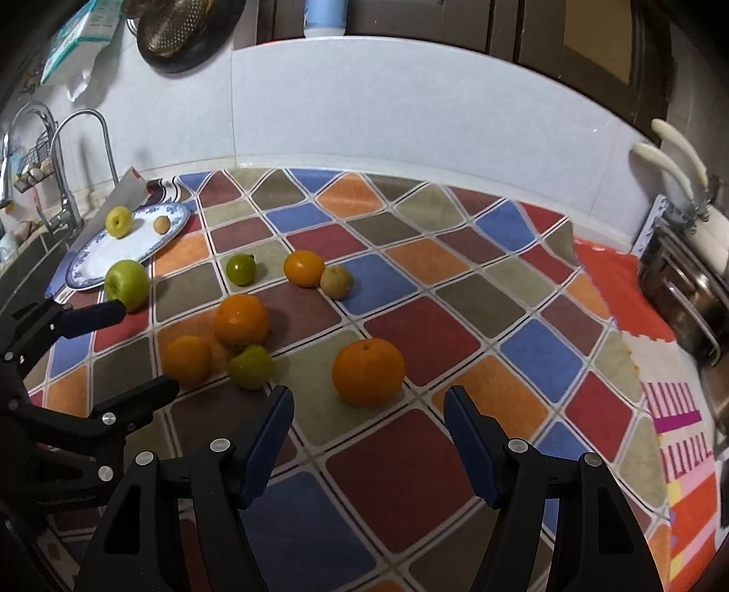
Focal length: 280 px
If the small brownish-yellow fruit at (160, 225) were picked up and set down at the multicoloured diamond-pattern cloth at (474, 282), which way would it have moved across the image: left or right?
[a] left [b] right
[b] right
Determine if the multicoloured diamond-pattern cloth at (474, 282) sits right or left of the small pale yellow fruit at (337, 280) in the picture.
[a] right [b] left
[a] right
Compared to the multicoloured diamond-pattern cloth at (474, 282), is the small green fruit at (241, 266) more to the left or to the right in this photo?
[a] right [b] left
[b] left
